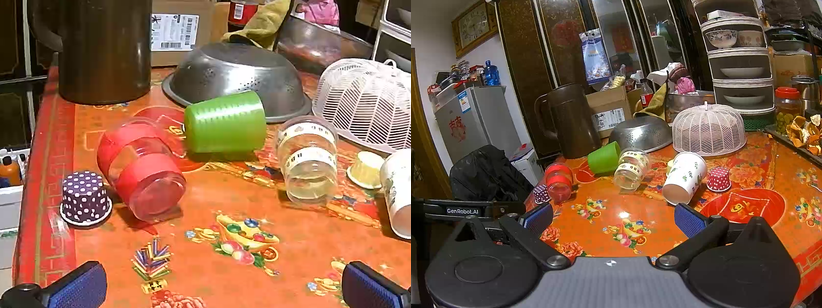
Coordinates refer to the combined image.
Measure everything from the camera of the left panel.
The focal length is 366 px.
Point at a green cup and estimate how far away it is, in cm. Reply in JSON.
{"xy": [224, 129], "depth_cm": 39.9}
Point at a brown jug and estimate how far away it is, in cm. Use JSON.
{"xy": [99, 18], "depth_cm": 46.1}
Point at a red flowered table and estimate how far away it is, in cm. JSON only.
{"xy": [223, 275], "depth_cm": 28.7}
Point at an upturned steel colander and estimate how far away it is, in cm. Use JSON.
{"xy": [238, 79], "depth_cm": 53.3}
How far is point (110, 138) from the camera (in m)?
0.311
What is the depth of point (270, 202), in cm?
37.2
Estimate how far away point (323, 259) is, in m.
0.314
